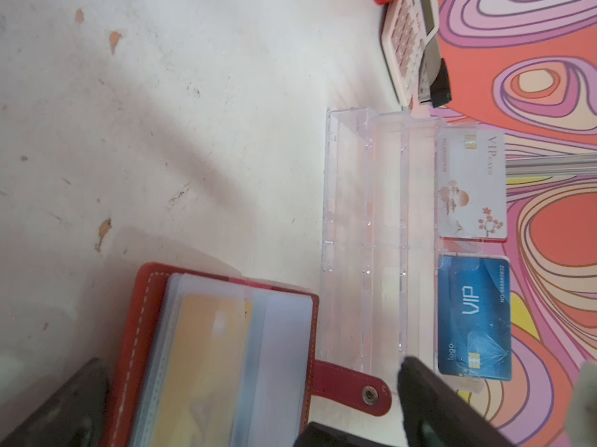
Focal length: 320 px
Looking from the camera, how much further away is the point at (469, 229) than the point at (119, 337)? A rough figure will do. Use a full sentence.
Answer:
The extra depth of the point at (469, 229) over the point at (119, 337) is 0.18 m.
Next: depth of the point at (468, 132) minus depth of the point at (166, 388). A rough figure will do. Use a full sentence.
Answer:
The depth of the point at (468, 132) minus the depth of the point at (166, 388) comes out to 0.17 m.
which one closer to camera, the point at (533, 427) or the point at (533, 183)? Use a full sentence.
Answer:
Measured from the camera, the closer of the point at (533, 427) and the point at (533, 183) is the point at (533, 427).
